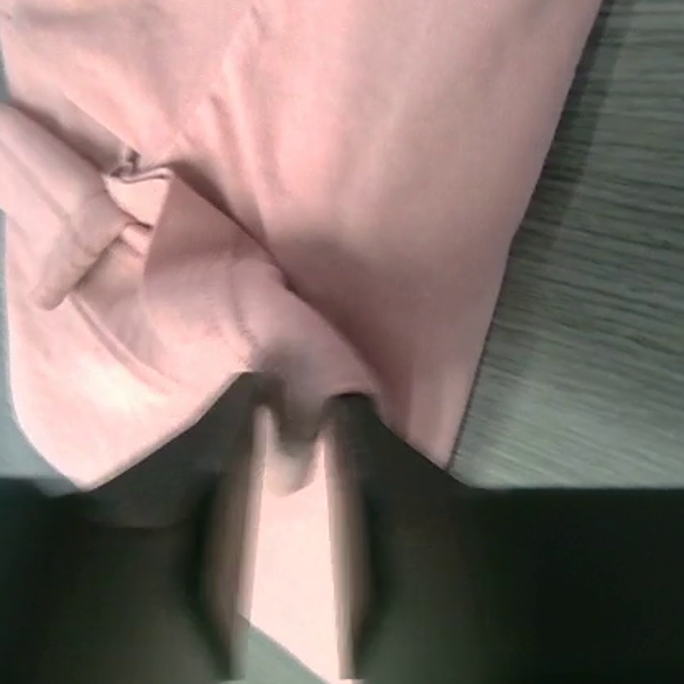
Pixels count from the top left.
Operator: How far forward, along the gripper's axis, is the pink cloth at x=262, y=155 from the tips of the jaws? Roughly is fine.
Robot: About 0.05 metres.
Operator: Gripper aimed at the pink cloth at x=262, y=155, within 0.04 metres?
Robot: Yes.
